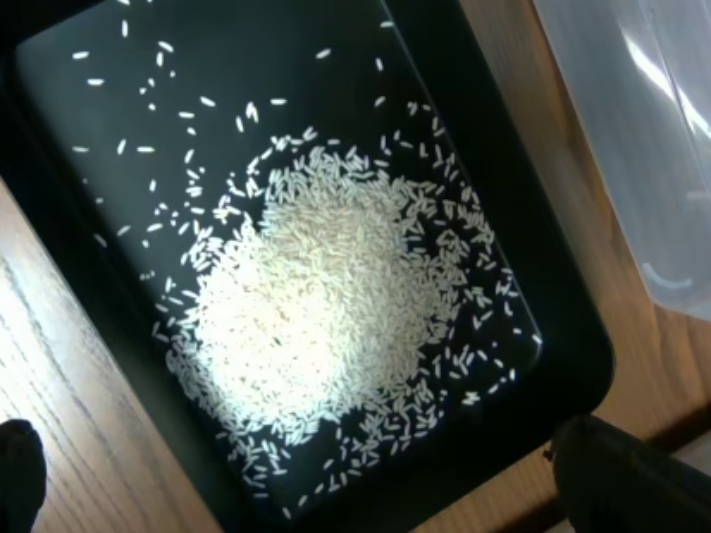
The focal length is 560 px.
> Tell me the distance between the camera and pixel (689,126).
230 mm.
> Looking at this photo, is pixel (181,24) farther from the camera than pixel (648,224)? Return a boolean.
False
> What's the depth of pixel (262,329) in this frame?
255 mm.
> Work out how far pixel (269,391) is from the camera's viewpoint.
260 mm.
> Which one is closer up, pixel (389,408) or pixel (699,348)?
Pixel (389,408).
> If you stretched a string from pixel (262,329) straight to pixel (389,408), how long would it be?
76 mm.
